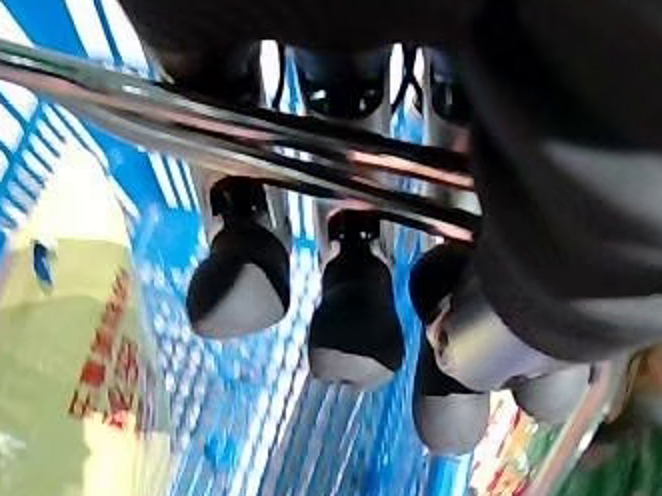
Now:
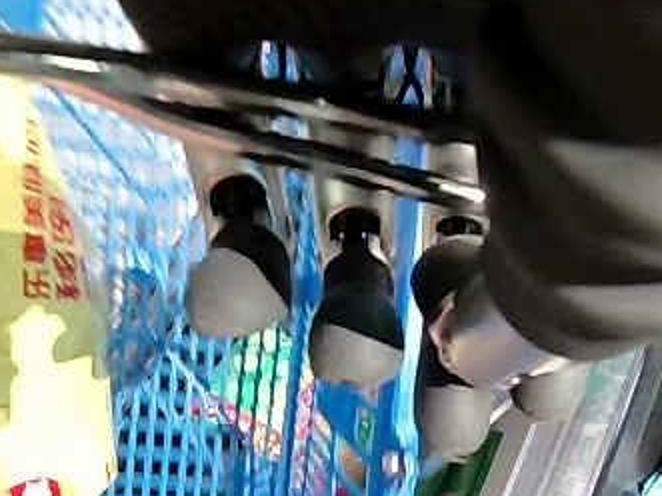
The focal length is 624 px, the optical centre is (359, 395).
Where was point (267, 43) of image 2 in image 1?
on the gripper
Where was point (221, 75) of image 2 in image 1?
on the gripper
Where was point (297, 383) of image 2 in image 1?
hidden
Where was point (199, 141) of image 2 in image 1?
on the gripper
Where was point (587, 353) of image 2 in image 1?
on the gripper
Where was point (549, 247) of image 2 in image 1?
on the gripper
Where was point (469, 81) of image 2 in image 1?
on the gripper
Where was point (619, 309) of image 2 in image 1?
on the gripper
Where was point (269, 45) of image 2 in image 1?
on the gripper
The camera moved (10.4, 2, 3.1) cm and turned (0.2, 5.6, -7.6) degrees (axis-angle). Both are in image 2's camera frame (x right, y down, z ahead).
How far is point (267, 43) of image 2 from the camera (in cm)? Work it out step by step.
In image 1: it moves with the camera, so can't triangulate
Estimated depth ≈ 8.6 cm
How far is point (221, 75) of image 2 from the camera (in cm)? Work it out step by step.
In image 1: it moves with the camera, so can't triangulate
Estimated depth ≈ 9.3 cm
